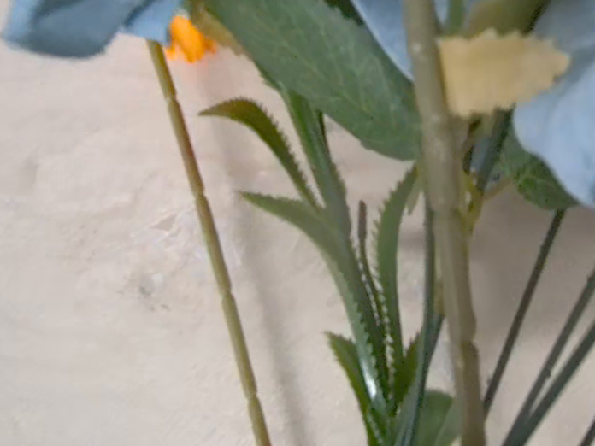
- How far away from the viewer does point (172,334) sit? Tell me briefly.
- From the viewpoint of this photo, point (172,334) is 17.6 cm away.
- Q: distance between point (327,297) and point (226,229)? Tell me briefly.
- Straight-line distance, point (327,297) to point (226,229): 3.4 cm.
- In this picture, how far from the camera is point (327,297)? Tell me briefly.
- Point (327,297) is at a depth of 16.3 cm.
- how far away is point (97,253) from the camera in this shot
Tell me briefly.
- From the viewpoint of this photo, point (97,253) is 18.5 cm away.
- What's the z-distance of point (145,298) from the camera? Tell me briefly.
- The distance from the camera to point (145,298) is 18.0 cm.
